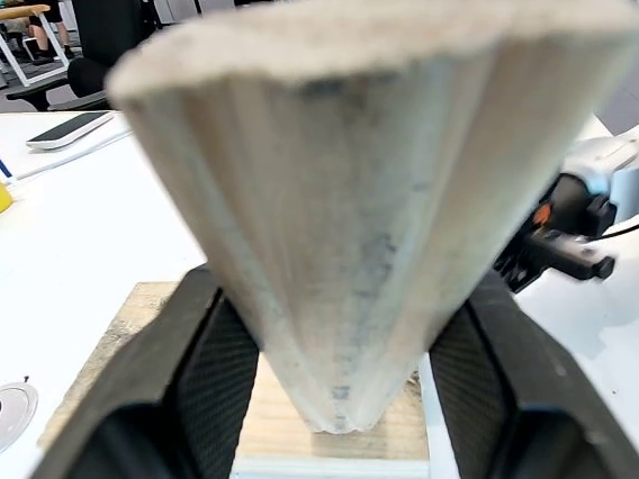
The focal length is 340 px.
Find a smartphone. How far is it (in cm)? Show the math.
Pixel: (80, 125)
Edge pixels: (35, 149), (109, 111)
Size in the image = √((109 − 35)² + (149 − 111)²) = 83 px
Physical size ≈ 14.9 cm
Distance from the camera = focal length × physical size / size in the image = 340 × 14.9 / 83 = 61.0 cm
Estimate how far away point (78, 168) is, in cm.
49.3
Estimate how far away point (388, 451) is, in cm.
18.5
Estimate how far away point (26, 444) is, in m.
0.22
